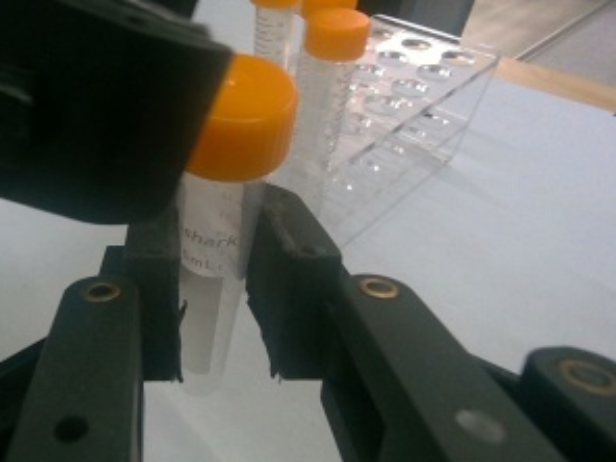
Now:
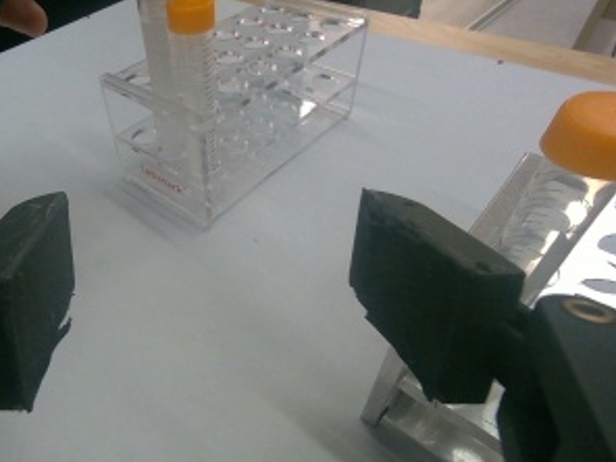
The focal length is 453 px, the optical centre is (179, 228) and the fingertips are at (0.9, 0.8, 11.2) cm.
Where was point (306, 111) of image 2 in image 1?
[411, 155]
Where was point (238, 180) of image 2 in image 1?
[335, 230]
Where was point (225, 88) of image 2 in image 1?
[347, 126]
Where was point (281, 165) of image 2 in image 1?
[379, 215]
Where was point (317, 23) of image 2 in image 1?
[435, 55]
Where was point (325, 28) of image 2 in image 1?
[447, 61]
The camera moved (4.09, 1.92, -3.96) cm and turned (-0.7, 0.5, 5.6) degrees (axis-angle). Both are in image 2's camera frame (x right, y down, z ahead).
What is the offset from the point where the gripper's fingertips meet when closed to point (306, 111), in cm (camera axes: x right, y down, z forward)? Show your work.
Match in image 1: (411, 155)
Lens distortion: small
Without the rotation = (411, 155) rotated by (0.7, -0.5, -5.6) degrees = (398, 128)
Shift in x = 398 - 306 = 92 px
Pixels from centre = 398 - 179 = 219 px
Depth = (focal length * move right - pixels from centre * move ahead) / shift = (453 * 4.09 - 219 * (-3.96)) / 92 = (1852.77 - (-867.24)) / 92 = 2720.01 / 92 = 29.6 cm
Right of the camera = (x - centre x) * depth / focal length = (306 - 179) * 29.6 / 453 = 8.3 cm
Down from the camera = (y - centre y) * depth / focal length = (111 - 228) * 29.6 / 453 = -7.6 cm
From the fingertips = (right, down, depth) - fingertips = (8.3, -7.6, 29.6) - (0.9, 0.8, 11.2) = (7.4, -8.4, 18.4) cm
Is that point where the fingertips would close? no
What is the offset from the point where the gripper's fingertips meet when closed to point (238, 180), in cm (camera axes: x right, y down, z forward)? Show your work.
Match in image 1: (335, 230)
Lens distortion: small
Without the rotation = (335, 230) rotated by (0.7, -0.5, -5.6) degrees = (330, 209)
Shift in x = 330 - 238 = 92 px
Pixels from centre = 330 - 179 = 151 px
Depth = (focal length * move right - pixels from centre * move ahead) / shift = (453 * 4.09 - 151 * (-3.96)) / 92 = (1852.77 - (-597.96)) / 92 = 2450.73 / 92 = 26.6 cm
Right of the camera = (x - centre x) * depth / focal length = (238 - 179) * 26.6 / 453 = 3.5 cm
Down from the camera = (y - centre y) * depth / focal length = (180 - 228) * 26.6 / 453 = -2.8 cm
From the fingertips = (right, down, depth) - fingertips = (3.5, -2.8, 26.6) - (0.9, 0.8, 11.2) = (2.6, -3.6, 15.4) cm
Is that point where the fingertips would close? no
